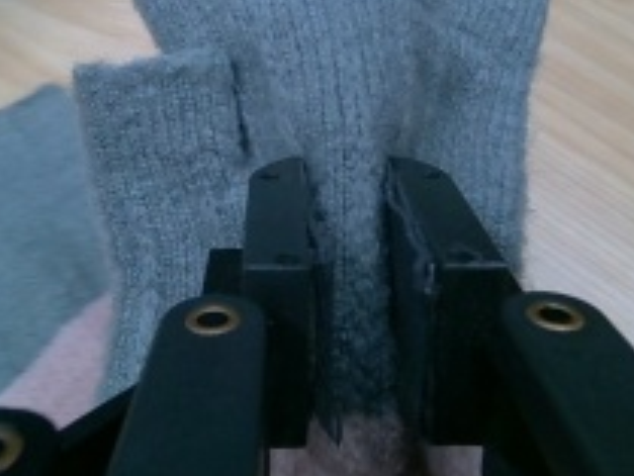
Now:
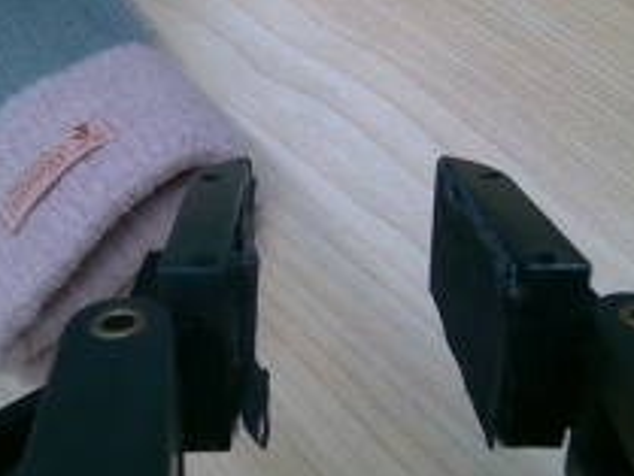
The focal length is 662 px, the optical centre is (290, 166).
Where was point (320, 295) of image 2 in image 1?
hidden
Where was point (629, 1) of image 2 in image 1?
[579, 149]
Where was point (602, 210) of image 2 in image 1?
hidden
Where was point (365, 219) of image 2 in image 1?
hidden
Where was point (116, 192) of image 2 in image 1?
hidden
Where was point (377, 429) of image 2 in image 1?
out of view
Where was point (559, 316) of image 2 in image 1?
on the gripper
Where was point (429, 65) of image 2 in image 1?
hidden
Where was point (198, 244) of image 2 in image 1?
on the gripper
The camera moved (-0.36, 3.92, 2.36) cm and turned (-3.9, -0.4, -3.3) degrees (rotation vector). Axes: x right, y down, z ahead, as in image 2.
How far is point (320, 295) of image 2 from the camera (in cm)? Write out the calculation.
Match in image 1: hidden, so can't triangulate
Estimated depth ≈ 17.6 cm
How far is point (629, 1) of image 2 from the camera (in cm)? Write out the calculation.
Match in image 1: (579, 149)
Lens distortion: small
Corrected for the turn = (579, 149) rotated by (3.9, 0.4, 3.3) degrees = (587, 121)
Disparity in y = 121 - 1 = 120 px
Pixels from centre = 121 - 166 = -45 px
Depth = (focal length * move down - pixels from centre * move ahead) / disparity = (662 * 3.92 - (-45) * 2.36) / 120 = (2595.04 - (-106.2)) / 120 = 2701.24 / 120 = 22.5 cm
